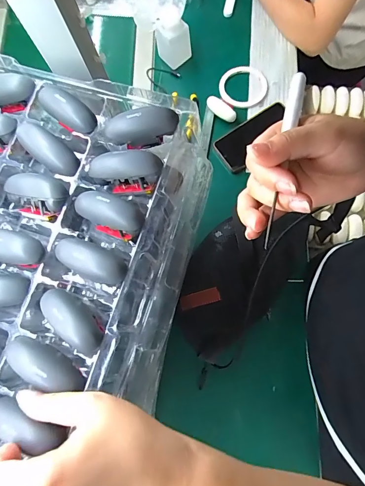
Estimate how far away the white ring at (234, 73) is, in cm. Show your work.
Edges: (218, 87), (268, 87)
Actual size ≈ 10.3 cm
Size in pixels = 268 − 218 = 50 px
Focal length ≈ 340 px
Depth = focal length × actual size / size in pixels = 340 × 10.3 / 50 = 70.0 cm
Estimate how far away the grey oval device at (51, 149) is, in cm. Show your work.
Edges: (18, 126), (77, 171)
Actual size ≈ 6.5 cm
Size in pixels = √((77 − 18)² + (171 − 126)²) = 74 px
Depth = focal length × actual size / size in pixels = 340 × 6.5 / 74 = 29.9 cm
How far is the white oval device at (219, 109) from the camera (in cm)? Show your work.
Edges: (207, 98), (235, 120)
Actual size ≈ 7.1 cm
Size in pixels = √((235 − 207)² + (120 − 98)²) = 36 px
Depth = focal length × actual size / size in pixels = 340 × 7.1 / 36 = 67.1 cm
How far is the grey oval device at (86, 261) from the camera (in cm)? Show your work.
Edges: (55, 246), (125, 275)
Actual size ≈ 6.0 cm
Size in pixels = √((125 − 55)² + (275 − 246)²) = 76 px
Depth = focal length × actual size / size in pixels = 340 × 6.0 / 76 = 26.8 cm
